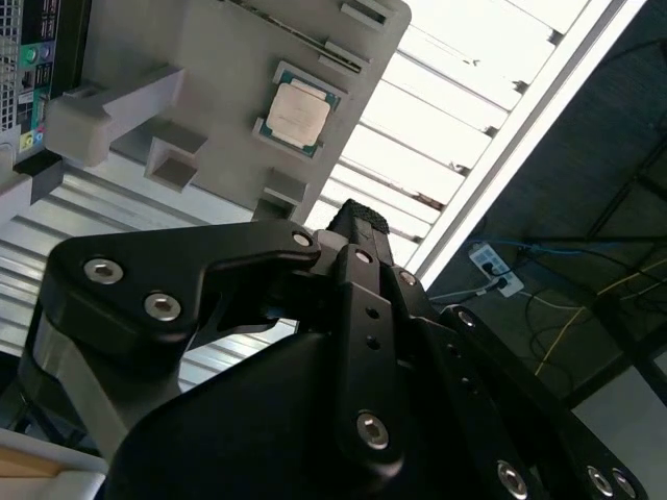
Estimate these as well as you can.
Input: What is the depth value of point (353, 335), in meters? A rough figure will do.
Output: 0.08 meters
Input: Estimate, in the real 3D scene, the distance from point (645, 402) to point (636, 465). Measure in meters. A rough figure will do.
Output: 0.21 meters
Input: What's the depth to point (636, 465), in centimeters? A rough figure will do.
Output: 139 centimeters
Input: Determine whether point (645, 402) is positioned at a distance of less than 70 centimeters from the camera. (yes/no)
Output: No
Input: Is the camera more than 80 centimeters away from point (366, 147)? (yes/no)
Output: No
